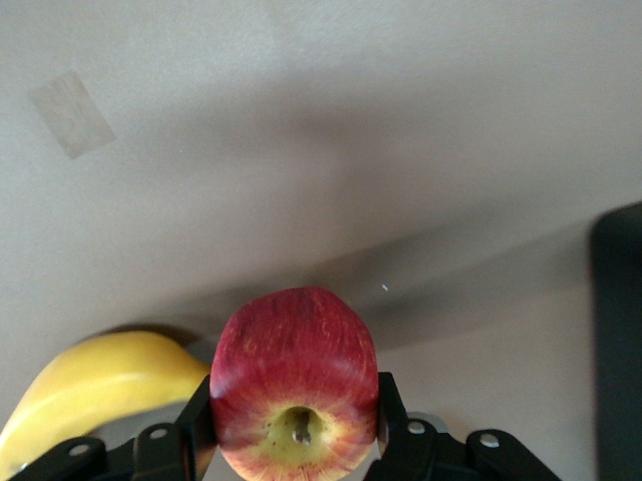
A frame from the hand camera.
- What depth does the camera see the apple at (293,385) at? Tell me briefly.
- Roughly 4.8in.
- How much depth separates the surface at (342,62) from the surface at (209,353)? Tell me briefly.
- 1.9in more distance.
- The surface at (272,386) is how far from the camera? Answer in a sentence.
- It's 4.8in away.
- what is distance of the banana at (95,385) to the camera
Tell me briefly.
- 6.5in, roughly.
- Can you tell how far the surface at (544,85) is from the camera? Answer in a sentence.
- It's 6.0in away.
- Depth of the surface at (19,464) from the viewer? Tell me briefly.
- Roughly 6.5in.
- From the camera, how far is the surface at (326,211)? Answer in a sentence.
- That's 6.6in.
